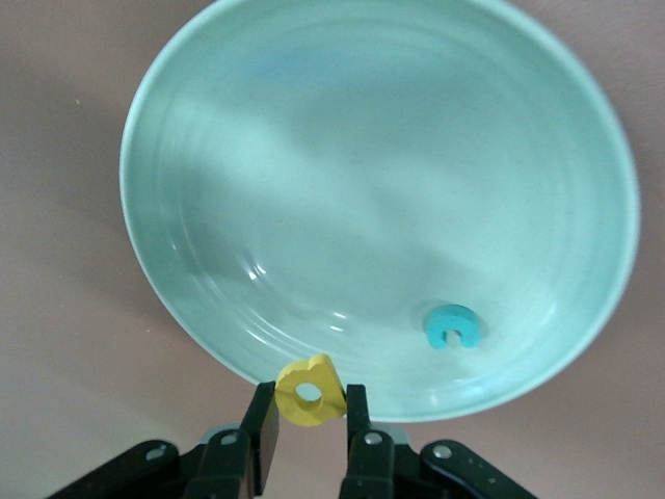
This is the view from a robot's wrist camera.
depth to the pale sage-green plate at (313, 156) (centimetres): 16.3
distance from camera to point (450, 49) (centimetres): 13.1
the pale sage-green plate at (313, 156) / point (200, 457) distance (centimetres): 11.3
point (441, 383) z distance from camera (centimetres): 20.1
